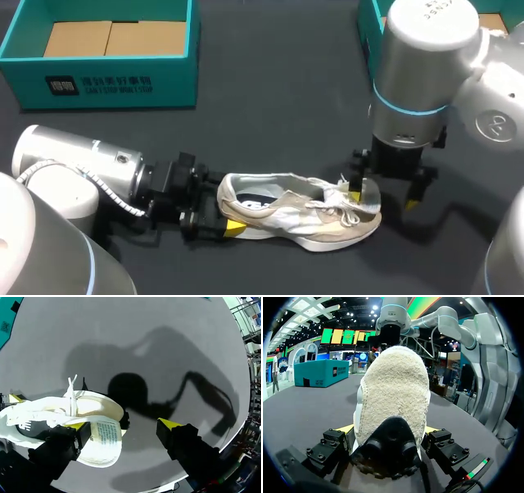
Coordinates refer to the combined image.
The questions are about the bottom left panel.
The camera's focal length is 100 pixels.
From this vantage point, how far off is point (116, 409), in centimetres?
About 15.0 cm
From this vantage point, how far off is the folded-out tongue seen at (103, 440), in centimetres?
About 12.0 cm
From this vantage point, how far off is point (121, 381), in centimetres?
About 17.8 cm
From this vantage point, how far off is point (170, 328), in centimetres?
About 17.4 cm
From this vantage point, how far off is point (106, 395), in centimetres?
About 17.9 cm
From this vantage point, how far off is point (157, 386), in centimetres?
About 18.7 cm
